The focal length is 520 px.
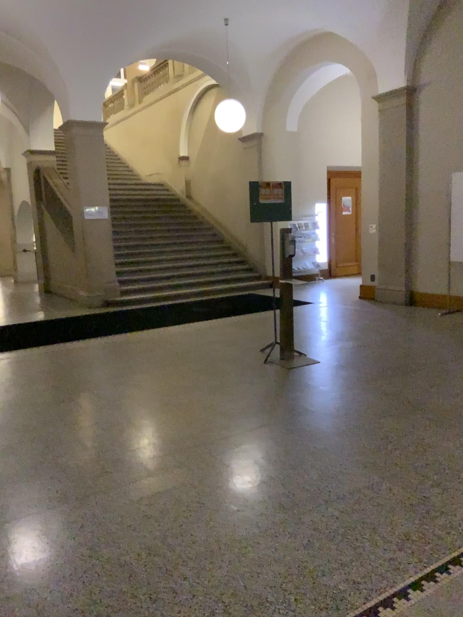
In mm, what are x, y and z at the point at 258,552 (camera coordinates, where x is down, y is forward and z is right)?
(1061, 2188, 117)

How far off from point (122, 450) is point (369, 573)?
68.5 inches

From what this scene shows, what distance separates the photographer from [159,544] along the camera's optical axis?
89.3 inches

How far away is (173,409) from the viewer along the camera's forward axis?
3961 millimetres

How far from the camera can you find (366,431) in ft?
11.1

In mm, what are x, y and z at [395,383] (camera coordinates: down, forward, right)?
(683, 4328, 1383)

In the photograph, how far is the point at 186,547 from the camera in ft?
7.35

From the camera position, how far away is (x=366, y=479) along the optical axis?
2.76 metres

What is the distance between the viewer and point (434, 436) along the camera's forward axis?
3.24 m

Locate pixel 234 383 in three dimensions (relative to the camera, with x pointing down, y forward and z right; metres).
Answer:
(0.72, 4.55, 0.03)

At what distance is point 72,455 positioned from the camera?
3.22 meters

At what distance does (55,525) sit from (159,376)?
246 centimetres

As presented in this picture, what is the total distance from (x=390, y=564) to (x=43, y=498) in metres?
1.75

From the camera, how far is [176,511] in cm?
253

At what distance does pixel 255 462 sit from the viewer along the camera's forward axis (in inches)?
119

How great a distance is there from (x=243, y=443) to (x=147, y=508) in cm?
89
